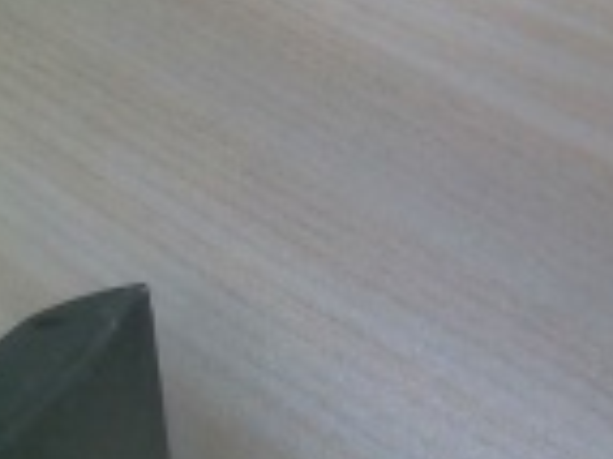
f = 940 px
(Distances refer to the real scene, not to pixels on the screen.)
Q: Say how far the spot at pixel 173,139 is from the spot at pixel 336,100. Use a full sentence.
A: distance from the spot at pixel 173,139 to the spot at pixel 336,100 is roughly 2.3 cm
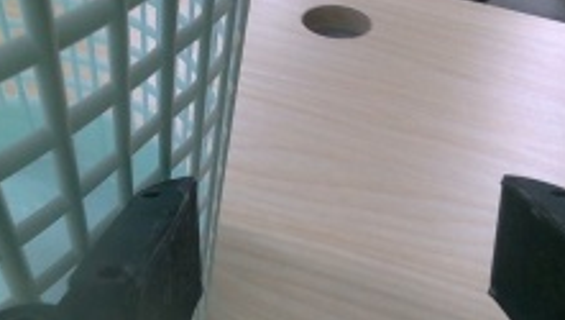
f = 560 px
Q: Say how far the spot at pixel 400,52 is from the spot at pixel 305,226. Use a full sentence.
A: distance from the spot at pixel 400,52 to the spot at pixel 305,226 is roughly 16.9 cm
